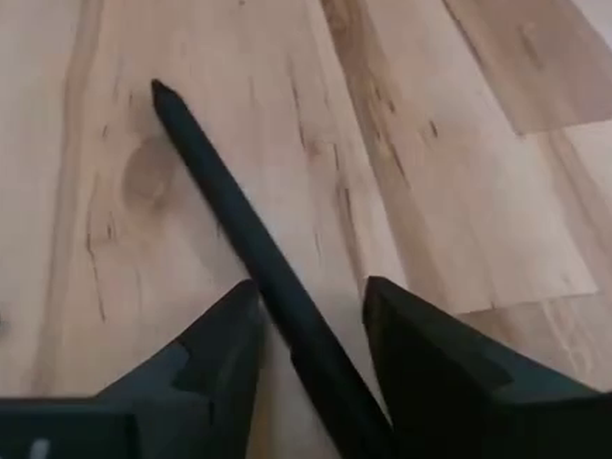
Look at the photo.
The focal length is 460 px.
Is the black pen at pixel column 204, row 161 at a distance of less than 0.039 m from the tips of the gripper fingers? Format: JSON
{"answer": false}
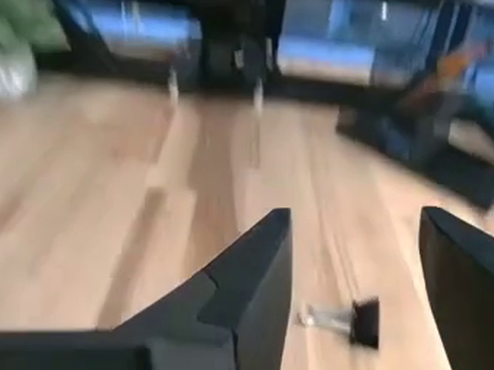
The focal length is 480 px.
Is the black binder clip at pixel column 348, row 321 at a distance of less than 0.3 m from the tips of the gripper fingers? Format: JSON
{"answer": true}
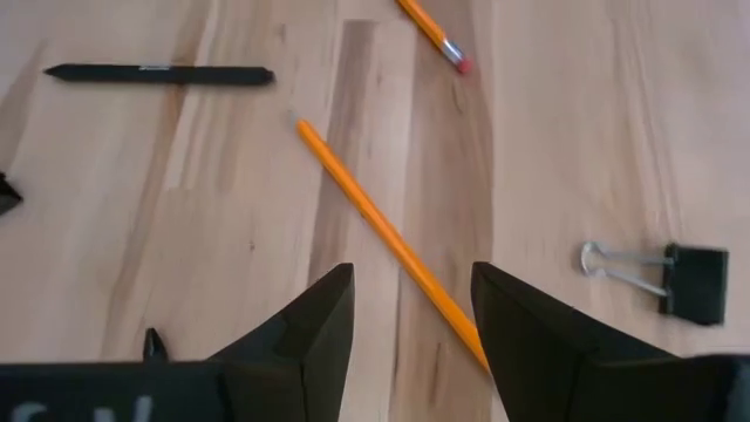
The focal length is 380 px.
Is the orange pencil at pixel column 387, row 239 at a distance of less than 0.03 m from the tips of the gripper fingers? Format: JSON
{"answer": false}
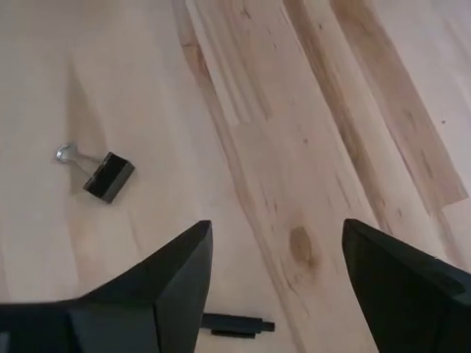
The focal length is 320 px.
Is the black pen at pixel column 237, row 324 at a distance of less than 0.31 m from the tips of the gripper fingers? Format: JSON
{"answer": true}
